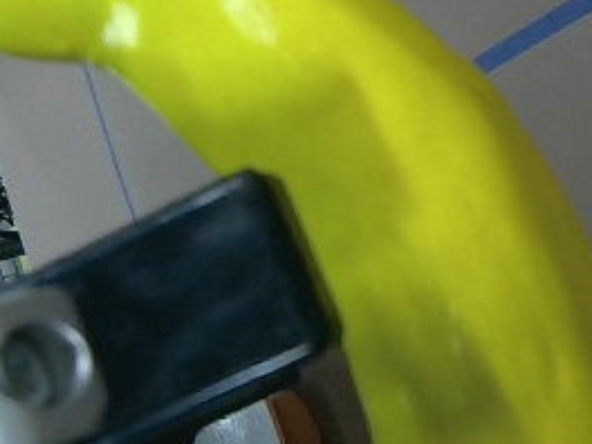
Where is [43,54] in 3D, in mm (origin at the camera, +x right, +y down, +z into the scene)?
(-40, -27, 169)

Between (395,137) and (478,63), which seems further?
(478,63)

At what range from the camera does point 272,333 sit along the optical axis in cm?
10.6

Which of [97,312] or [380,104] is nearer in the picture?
[97,312]

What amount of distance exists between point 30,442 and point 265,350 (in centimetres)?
2.4

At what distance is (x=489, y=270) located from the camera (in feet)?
0.426

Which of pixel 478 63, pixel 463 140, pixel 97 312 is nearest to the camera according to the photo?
pixel 97 312

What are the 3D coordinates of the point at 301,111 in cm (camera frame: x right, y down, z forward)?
(0.1, -1.5, 14.0)

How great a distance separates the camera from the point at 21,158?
1260 millimetres

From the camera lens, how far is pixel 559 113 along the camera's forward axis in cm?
46.6

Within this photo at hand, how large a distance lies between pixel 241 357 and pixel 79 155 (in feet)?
3.254

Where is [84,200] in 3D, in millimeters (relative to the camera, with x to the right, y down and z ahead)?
(-215, -24, 1103)

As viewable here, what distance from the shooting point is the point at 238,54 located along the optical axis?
5.64 inches

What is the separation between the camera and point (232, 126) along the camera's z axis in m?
0.147

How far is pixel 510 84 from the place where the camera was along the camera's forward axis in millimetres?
489

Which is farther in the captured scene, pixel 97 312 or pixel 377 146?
pixel 377 146

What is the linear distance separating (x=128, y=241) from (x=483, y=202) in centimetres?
4.6

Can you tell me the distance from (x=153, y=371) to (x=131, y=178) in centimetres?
87.1

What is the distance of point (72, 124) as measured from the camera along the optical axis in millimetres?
1069

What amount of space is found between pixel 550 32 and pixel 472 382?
35.3 centimetres

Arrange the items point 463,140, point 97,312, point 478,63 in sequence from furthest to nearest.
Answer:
point 478,63 > point 463,140 > point 97,312

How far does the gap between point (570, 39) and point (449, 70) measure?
0.328 m

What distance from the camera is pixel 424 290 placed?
13.4 centimetres
